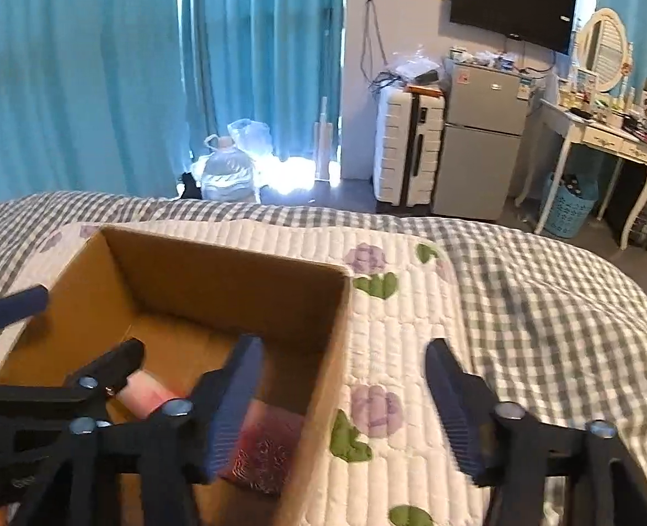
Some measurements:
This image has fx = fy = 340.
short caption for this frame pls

Robot grippers over a bed

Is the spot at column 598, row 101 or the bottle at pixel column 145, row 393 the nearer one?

It looks like the bottle at pixel column 145, row 393 is nearer.

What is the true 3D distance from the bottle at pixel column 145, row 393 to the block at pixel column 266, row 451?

103 millimetres

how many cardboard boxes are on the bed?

There is one cardboard box on the bed.

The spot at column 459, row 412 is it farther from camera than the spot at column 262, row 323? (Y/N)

N

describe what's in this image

Black gripper jaws are over a bed with a checkered cover and a floral quilted pad, one at an open cardboard box with pinkish items in it, with blue curtains, a suitcase, a small fridge and a vanity table behind.

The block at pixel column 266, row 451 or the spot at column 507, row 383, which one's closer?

The block at pixel column 266, row 451 is in front.

